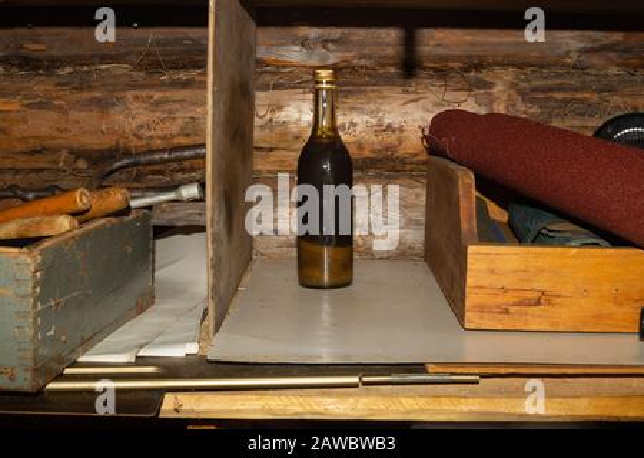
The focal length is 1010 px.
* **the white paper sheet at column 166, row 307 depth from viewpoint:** 1.4 meters.
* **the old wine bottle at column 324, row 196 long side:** 0.3 meters.
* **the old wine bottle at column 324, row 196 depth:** 1.5 meters.
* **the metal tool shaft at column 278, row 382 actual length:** 0.5 meters.
